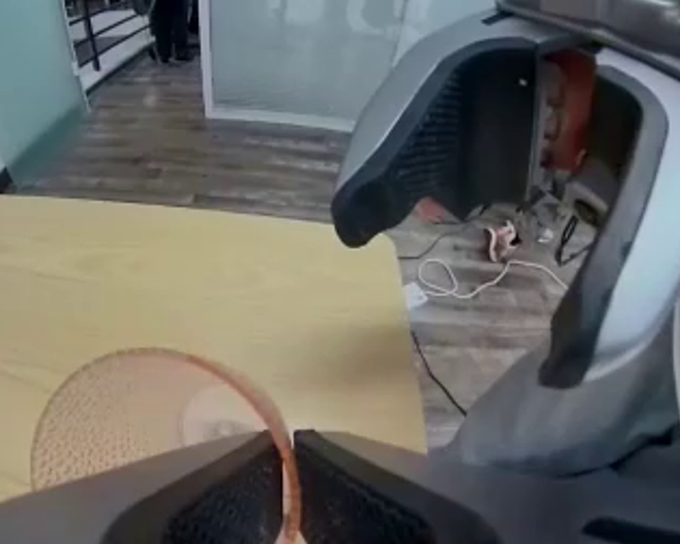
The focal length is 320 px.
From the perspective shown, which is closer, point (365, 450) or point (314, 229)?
point (365, 450)

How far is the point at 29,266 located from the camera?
22.0 cm

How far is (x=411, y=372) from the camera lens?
0.262 m

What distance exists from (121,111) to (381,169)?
243.6 cm

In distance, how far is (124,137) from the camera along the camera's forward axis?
1.564 m

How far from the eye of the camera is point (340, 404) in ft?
0.751

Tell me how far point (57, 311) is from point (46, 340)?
0.089 ft

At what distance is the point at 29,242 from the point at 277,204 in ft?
4.109

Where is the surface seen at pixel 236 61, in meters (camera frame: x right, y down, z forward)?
(-0.553, -1.221, 1.612)

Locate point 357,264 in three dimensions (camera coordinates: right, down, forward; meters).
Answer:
(0.017, -0.007, 0.325)

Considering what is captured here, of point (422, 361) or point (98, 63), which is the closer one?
point (422, 361)

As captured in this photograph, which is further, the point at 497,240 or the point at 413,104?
the point at 497,240

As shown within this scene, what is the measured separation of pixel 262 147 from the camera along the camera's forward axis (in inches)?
68.13

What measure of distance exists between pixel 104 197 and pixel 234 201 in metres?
0.634

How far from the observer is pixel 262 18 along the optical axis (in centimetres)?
144.9

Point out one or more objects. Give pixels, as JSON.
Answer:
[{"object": "see-through orange cup", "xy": [132, 417]}]

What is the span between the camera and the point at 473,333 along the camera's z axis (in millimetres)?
1260

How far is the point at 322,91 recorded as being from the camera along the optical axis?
5.967ft
